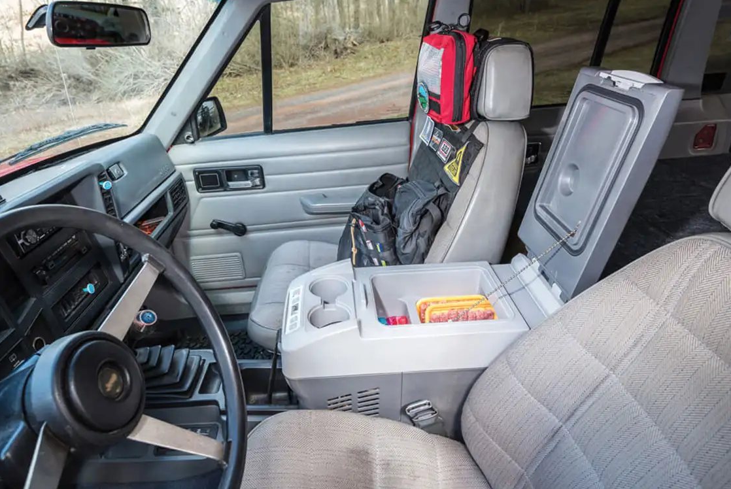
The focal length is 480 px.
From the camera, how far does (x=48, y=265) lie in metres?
1.17

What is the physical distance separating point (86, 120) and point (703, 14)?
2869 millimetres

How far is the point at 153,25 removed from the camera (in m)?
1.96

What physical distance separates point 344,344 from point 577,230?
0.62 m

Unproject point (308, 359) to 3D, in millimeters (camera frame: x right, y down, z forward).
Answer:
(-141, 288, 1191)

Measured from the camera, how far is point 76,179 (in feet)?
4.54

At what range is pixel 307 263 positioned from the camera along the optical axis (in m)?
2.00

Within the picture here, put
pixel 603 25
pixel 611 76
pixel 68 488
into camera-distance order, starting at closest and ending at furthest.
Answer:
pixel 68 488 < pixel 611 76 < pixel 603 25

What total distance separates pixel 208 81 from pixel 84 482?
4.80 feet

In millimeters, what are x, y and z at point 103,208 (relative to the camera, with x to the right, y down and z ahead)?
(-798, -109, 1458)

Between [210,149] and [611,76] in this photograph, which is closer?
[611,76]

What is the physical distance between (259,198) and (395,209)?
2.43ft

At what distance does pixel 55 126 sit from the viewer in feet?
5.63

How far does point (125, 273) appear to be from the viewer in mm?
1473

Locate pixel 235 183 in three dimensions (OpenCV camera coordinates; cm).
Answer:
(-59, -27, 215)

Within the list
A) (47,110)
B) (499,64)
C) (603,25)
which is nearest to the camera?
(499,64)

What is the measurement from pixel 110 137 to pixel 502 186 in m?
1.45

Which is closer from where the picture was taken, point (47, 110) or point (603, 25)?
point (47, 110)

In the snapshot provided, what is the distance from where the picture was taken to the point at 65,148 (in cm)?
162

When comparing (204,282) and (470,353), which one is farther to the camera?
(204,282)

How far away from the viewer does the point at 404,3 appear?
2172 mm

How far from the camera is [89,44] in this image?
1.44 meters

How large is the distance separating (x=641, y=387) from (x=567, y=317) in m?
0.21
